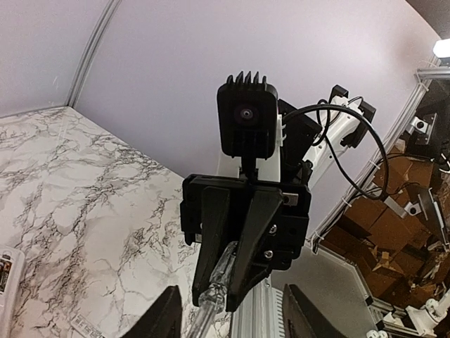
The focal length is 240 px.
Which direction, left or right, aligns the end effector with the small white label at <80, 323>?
Left.

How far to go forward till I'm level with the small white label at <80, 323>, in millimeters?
~57 mm.

